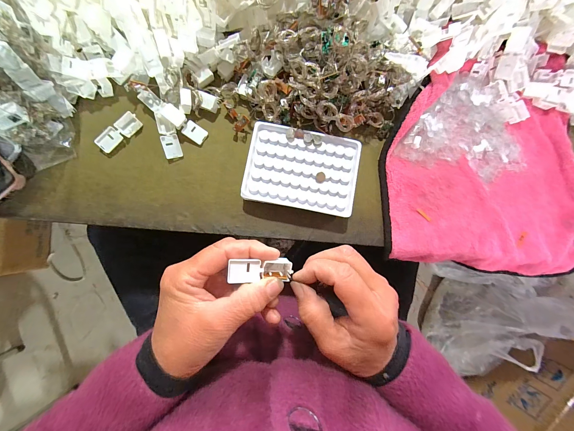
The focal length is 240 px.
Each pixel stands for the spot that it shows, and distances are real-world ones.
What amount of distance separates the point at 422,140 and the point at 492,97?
0.361ft

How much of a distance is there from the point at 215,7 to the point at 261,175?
0.621 ft

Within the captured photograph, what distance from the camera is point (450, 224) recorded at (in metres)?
0.308

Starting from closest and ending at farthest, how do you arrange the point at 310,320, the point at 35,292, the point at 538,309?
the point at 310,320, the point at 538,309, the point at 35,292

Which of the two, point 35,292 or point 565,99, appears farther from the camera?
point 35,292

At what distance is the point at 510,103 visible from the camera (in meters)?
0.314

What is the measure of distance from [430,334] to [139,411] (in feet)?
3.466

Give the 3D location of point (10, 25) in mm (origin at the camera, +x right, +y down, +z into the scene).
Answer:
(-252, -173, 220)

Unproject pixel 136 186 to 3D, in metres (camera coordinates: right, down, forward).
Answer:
(-0.182, -0.035, 0.293)

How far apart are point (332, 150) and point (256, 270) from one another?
0.170 meters

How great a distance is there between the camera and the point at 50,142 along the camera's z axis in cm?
28.5

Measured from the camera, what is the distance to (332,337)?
0.203 m

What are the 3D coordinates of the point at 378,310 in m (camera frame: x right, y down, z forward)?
(0.070, 0.072, 0.185)

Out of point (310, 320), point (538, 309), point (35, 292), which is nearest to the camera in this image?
point (310, 320)

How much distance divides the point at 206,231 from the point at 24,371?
1.236 metres

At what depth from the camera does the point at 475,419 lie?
21.9 centimetres

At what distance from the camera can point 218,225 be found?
294mm

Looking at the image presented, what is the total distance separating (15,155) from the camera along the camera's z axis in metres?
0.280

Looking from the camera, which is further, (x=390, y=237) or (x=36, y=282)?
(x=36, y=282)

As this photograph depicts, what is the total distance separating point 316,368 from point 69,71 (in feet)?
1.344

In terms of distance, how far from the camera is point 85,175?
0.291 metres

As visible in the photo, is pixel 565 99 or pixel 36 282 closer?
pixel 565 99

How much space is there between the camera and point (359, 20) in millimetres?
296
